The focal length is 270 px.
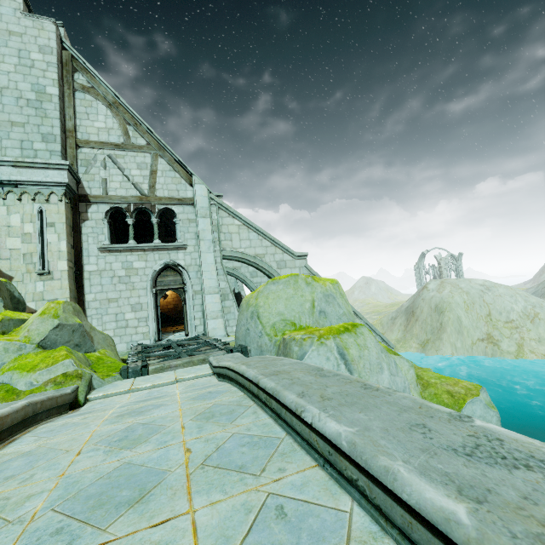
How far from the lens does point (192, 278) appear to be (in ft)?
40.3

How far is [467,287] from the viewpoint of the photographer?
34281 mm

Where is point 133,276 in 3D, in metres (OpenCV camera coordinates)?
(-5.84, 0.16, 11.42)

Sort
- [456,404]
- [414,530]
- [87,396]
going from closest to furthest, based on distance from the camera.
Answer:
[414,530]
[87,396]
[456,404]

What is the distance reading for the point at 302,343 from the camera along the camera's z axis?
5.71m

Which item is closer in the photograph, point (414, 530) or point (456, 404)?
point (414, 530)

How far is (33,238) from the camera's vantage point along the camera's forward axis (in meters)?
9.58

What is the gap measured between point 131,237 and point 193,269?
2.88 m

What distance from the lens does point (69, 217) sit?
10422mm

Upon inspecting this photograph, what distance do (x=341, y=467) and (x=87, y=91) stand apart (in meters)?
15.7

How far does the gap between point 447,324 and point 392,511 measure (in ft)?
125

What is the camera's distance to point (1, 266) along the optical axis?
919cm

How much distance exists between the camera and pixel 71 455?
2312mm

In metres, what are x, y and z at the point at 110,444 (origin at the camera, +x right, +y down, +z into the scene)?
(-1.44, 1.53, 2.42)

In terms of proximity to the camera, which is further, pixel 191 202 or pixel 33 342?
pixel 191 202

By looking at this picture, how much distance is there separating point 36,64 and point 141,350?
11.7 m

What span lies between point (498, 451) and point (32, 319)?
28.1 ft

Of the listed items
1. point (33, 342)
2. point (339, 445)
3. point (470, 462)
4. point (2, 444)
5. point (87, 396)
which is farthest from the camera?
point (33, 342)

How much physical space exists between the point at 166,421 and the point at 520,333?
3920 cm

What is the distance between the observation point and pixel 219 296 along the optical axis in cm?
1198

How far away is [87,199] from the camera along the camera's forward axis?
1108cm

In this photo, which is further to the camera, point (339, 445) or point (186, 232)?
point (186, 232)

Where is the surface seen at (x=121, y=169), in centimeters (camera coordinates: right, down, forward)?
(-650, -445, 1172)
